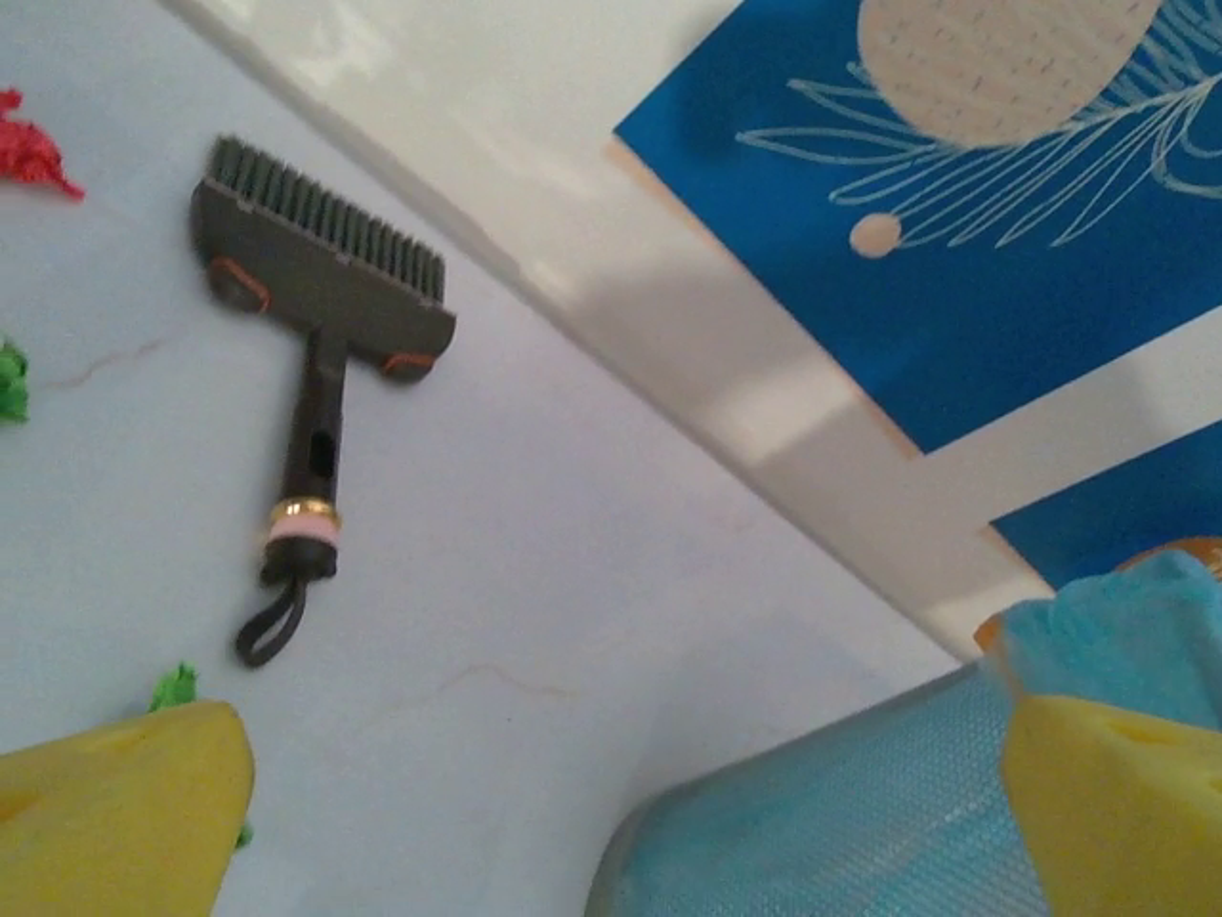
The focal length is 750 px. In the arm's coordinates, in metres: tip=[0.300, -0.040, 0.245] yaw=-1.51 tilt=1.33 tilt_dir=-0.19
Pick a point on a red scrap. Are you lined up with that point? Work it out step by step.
Red scrap: pixel (29, 149)
Going straight down, the gripper lands: below the picture
Offset right in the picture: about -0.147 m
Offset up in the picture: about 0.272 m
Picture right, in the arm's axes = (cos(yaw), sin(yaw)) = (cos(-1.51), sin(-1.51)) = (0.061, -0.998)
Picture up, in the arm's axes = (-sin(yaw), cos(yaw)) = (0.998, 0.061)
Move = offset right * picture right + offset up * picture up = -0.147 * (0.061, -0.998) + 0.272 * (0.998, 0.061) = (0.262, 0.163) m
New position = tip + move = (0.300, -0.040) + (0.262, 0.163) = (0.562, 0.123) m
Distance to move = sqrt(0.262^2 + 0.163^2) = 0.309 m
Lined up (within 0.02 m)? 0.309 >= 0.02, so no
